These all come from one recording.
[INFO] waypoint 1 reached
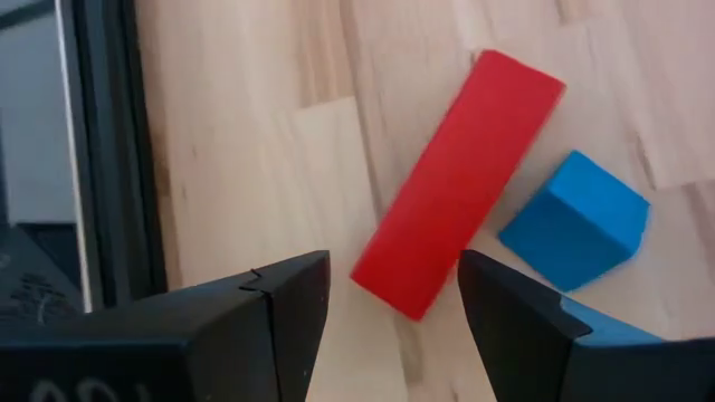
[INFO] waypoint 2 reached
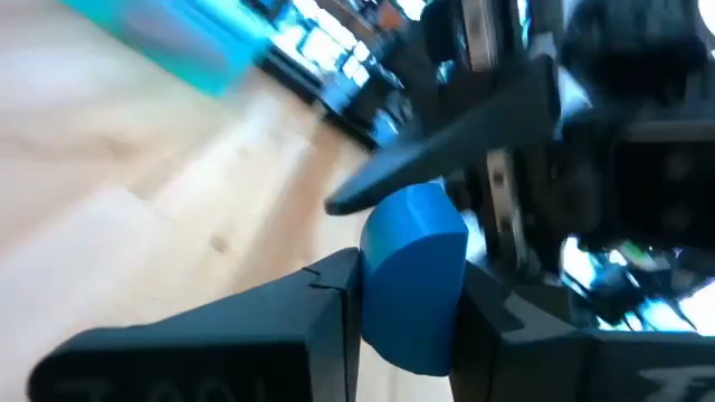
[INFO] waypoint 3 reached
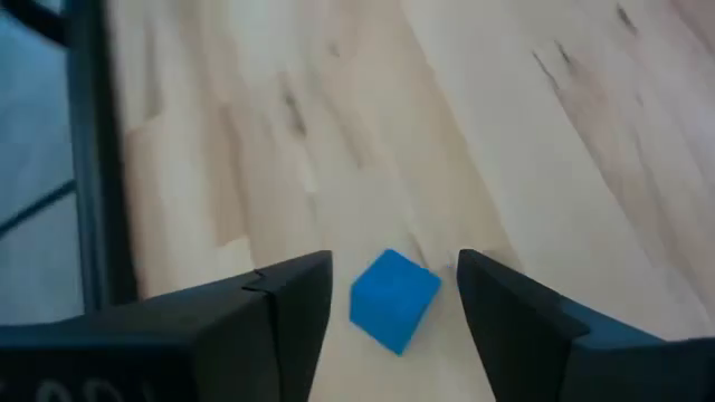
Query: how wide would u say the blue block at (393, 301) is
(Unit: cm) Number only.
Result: 3.4
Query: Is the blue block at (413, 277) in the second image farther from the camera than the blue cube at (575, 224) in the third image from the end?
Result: no
